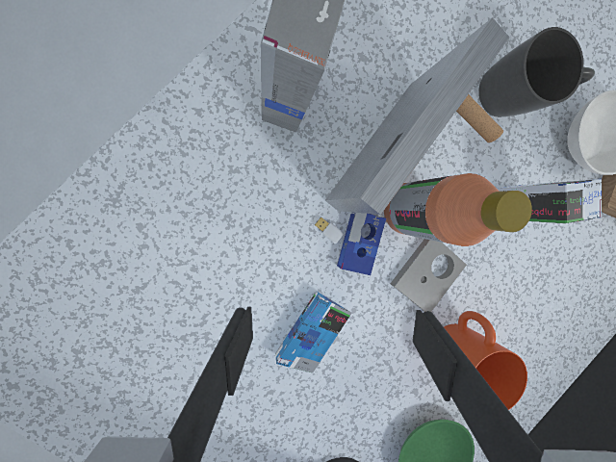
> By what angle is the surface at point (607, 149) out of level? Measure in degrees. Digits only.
40
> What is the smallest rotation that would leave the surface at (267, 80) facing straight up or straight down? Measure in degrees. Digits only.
90
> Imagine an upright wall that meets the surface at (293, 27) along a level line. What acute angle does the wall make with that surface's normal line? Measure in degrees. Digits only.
0
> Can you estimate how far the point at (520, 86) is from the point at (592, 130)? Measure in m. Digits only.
0.188
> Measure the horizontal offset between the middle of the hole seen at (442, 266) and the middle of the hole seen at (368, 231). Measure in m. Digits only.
0.112
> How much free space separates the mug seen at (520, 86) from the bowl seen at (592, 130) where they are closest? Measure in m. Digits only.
0.031
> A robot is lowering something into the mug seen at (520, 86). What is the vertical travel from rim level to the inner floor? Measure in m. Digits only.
0.056
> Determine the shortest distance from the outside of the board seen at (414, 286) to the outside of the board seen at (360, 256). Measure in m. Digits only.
0.037
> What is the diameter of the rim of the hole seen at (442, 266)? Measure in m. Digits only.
0.032
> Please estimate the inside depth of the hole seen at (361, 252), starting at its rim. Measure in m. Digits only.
0.010
